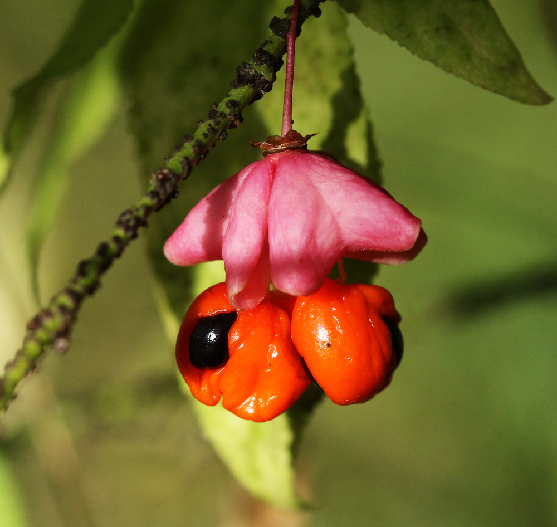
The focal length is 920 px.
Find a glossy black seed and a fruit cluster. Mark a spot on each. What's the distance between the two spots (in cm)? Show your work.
Glossy black seed: at (211, 341), depth ≈ 4.7 cm
Fruit cluster: at (289, 347), depth ≈ 4.8 cm
Offset in the image plane ≈ 0.4 cm
Depth offset = 4.8 − 4.7 = 0.1 cm
Total distance = √(offset in the image plane² + depth offset²) = √(0.4² + 0.1²) = 0.4 cm
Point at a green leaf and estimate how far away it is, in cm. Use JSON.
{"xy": [72, 145], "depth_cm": 6.0}
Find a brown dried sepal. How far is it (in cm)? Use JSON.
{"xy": [283, 142], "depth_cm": 4.7}
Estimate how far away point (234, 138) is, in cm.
5.8
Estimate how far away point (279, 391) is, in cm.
4.7
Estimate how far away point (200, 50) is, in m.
0.058
